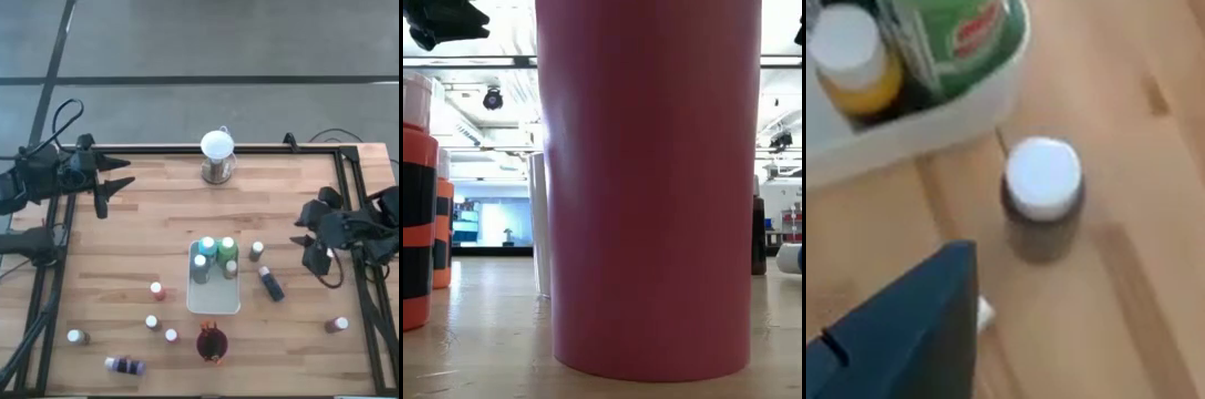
closer to camera (the small white-capped bottle at 1046,181 vs the point at 1076,89) = the small white-capped bottle at 1046,181
distance camera to the point at 1199,331 = 34.6 centimeters
the point at 1060,0 z-depth = 39.5 centimeters
the point at 1183,320 range from camera = 34.8 centimeters
the point at 820,174 range from camera = 35.0 centimeters
